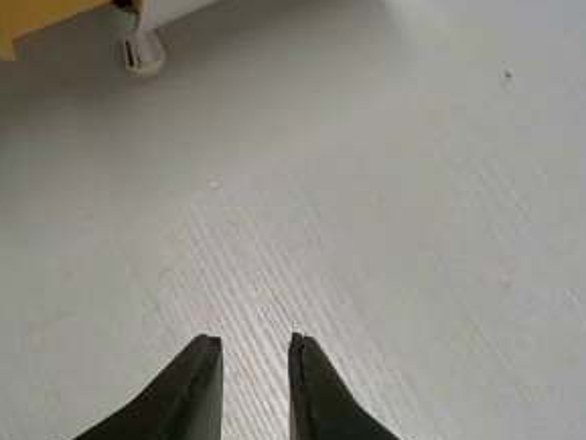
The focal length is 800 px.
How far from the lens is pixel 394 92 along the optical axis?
0.442m

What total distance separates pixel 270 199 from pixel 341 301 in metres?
0.064

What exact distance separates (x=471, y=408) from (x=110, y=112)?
23.5 cm

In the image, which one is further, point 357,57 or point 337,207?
point 357,57

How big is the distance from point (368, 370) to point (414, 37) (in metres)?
0.196

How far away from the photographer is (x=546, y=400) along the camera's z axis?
0.383 meters

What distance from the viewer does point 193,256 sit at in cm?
39.0

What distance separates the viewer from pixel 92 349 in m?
0.366

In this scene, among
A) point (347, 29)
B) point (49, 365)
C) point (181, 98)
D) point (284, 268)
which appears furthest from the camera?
point (347, 29)

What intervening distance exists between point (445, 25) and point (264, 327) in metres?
0.210

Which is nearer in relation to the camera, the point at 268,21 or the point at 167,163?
the point at 167,163

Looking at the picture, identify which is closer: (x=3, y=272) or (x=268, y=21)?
(x=3, y=272)

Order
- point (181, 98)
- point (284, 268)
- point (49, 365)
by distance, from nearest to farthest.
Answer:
1. point (49, 365)
2. point (284, 268)
3. point (181, 98)

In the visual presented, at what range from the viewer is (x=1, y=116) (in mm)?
408

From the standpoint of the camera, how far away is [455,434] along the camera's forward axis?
0.370 metres

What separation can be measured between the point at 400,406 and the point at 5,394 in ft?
0.598

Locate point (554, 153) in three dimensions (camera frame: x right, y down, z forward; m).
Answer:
(0.144, -0.036, 0.439)

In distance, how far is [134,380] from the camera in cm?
36.3

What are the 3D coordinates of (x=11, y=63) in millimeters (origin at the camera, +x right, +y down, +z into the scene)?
(-148, -82, 420)

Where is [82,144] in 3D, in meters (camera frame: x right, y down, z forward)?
(-0.108, -0.038, 0.407)

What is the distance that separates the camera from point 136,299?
1.241 feet

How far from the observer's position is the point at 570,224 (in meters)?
0.423

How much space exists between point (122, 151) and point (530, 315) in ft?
0.732
